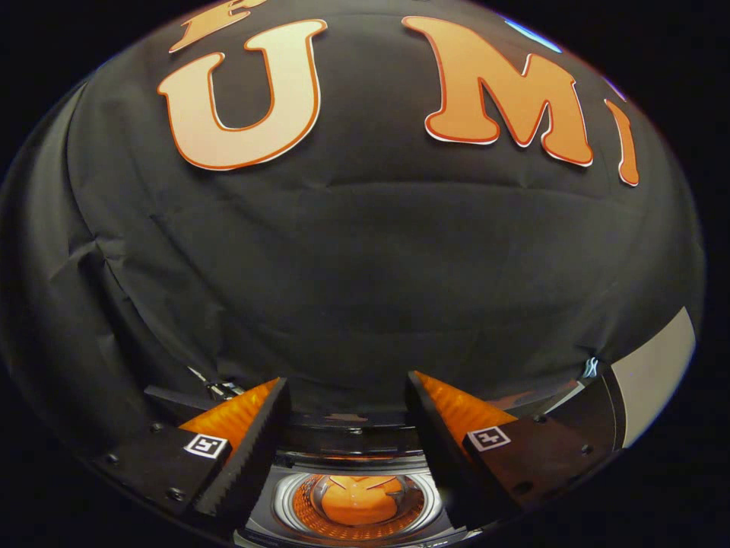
depth reading for the spot at pixel (174, 215) (inches) = 15.9
closer to viewer the spot at pixel (178, 199) vs the spot at pixel (196, 240) = spot at pixel (178, 199)
distance from camera to the spot at pixel (239, 319) (inches) = 22.6
the spot at pixel (533, 194) depth from viewpoint (inches) = 14.6
the spot at pixel (176, 170) depth (inches) = 13.6
